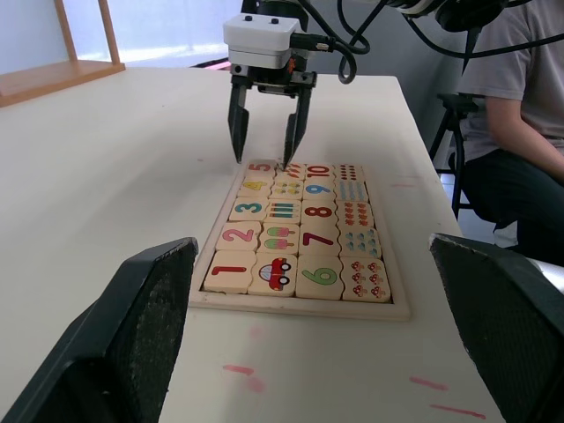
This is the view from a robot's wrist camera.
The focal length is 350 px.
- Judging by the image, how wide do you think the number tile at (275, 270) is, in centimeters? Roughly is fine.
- 3cm
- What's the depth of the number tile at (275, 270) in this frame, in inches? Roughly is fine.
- 9in
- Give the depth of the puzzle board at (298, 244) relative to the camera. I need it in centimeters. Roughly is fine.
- 24cm
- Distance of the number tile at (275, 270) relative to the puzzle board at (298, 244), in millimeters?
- 33mm
